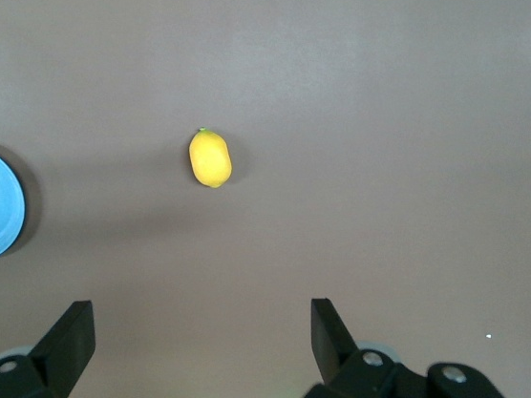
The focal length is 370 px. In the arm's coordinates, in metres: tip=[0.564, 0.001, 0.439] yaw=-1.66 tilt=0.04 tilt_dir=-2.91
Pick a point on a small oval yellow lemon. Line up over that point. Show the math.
Small oval yellow lemon: pixel (211, 164)
Where the gripper would land: (214, 170)
Error right in the picture ≈ -0.005 m
Error up in the picture ≈ 0.008 m
Picture right, in the arm's axes = (cos(yaw), sin(yaw)) = (cos(-1.66), sin(-1.66)) = (-0.089, -0.996)
Picture up, in the arm's axes = (-sin(yaw), cos(yaw)) = (0.996, -0.089)
Move = error right × picture right + error up × picture up = -0.005 × (-0.089, -0.996) + 0.008 × (0.996, -0.089) = (0.008, 0.004) m
New position = tip + move = (0.564, 0.001) + (0.008, 0.004) = (0.572, 0.005) m
Length of the move = √(0.008² + 0.004²) = 0.009 m
Lined up already (within 0.02 m)? 0.009 < 0.02, so yes
